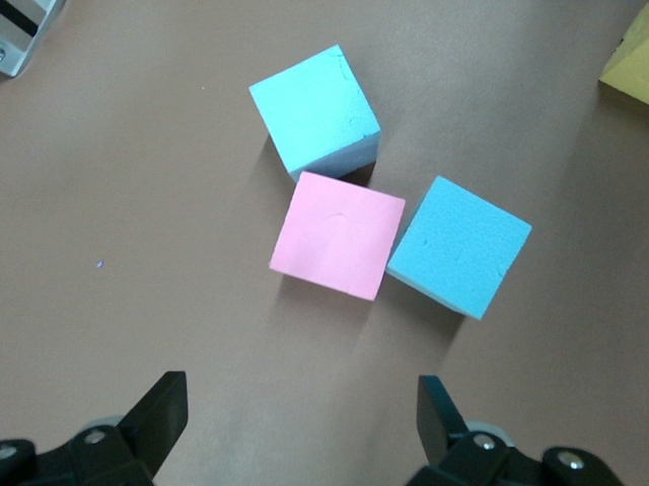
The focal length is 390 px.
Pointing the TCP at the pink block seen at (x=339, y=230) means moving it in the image up.
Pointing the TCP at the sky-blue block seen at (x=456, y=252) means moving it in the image up.
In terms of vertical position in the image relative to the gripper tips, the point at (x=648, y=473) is further down.
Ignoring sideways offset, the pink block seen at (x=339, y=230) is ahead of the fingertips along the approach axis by 2.6 in.
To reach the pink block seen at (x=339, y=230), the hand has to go right.
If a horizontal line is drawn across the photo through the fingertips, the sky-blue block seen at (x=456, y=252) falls above it.
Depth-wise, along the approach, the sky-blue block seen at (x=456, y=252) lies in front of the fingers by 2.3 in.
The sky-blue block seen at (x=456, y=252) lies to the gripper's right.
